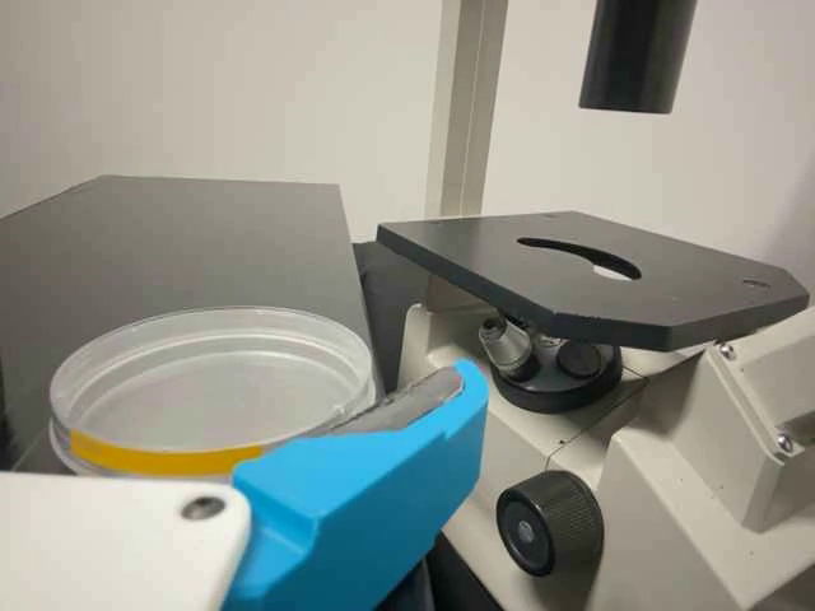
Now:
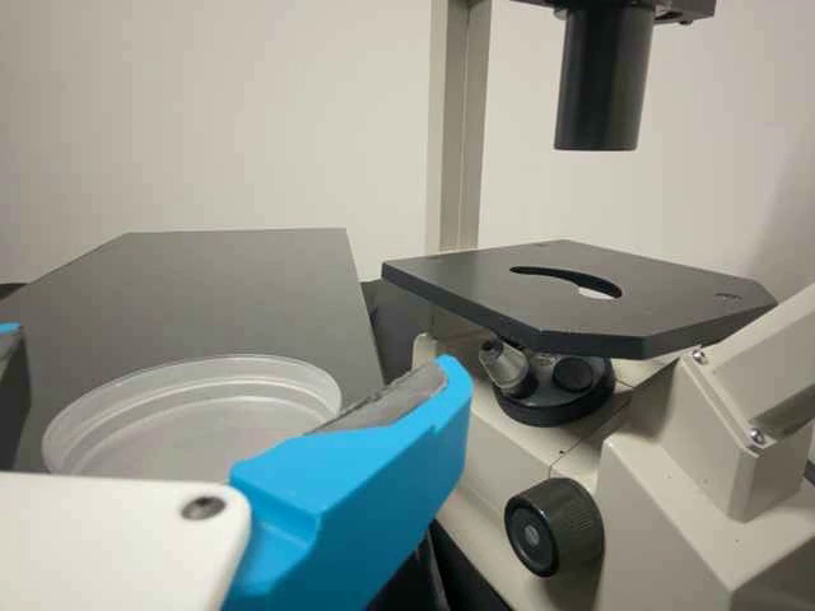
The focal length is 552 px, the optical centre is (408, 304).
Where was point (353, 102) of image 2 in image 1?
[354, 49]
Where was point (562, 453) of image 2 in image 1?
[562, 443]
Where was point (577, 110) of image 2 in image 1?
[609, 64]
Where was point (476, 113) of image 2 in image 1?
[491, 65]
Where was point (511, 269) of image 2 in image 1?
[519, 240]
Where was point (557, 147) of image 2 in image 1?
[582, 105]
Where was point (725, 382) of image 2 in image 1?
[753, 381]
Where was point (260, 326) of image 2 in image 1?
[241, 288]
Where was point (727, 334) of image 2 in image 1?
[756, 327]
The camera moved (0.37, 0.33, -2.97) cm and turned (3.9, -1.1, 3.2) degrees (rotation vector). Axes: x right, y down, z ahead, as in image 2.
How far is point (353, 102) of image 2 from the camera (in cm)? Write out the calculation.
In image 1: (354, 49)
Lens distortion: small
Without the rotation = (354, 49) rotated by (-3.9, 1.1, -3.2) degrees = (353, 97)
Disparity in y = 97 - 102 = -5 px, too small to triangulate
Depth by eye ~ 88.0 cm
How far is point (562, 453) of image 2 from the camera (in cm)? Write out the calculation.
In image 1: (562, 443)
Lens distortion: small
Without the rotation = (562, 443) rotated by (-3.9, 1.1, -3.2) degrees = (585, 475)
Disparity in x = 585 - 562 = 23 px
Pixels from centre = 585 - 408 = 177 px
Depth = (focal length * move right - pixels from centre * move ahead) / disparity = (552 * 0.37 - 177 * (-2.97)) / 23 = (204.24 - (-525.69)) / 23 = 729.93 / 23 = 31.7 cm
